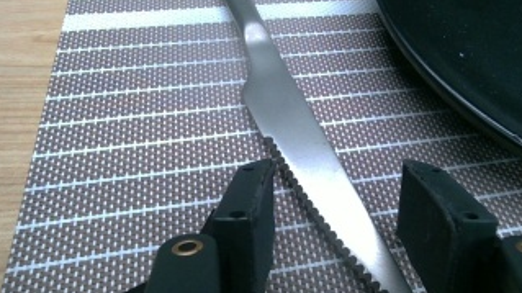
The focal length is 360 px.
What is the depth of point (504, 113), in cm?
11.8
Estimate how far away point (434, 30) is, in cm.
14.6
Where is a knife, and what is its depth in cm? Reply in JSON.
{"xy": [292, 131], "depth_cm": 12.4}
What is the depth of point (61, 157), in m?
0.116
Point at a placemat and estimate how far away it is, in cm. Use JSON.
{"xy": [149, 136], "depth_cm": 12.3}
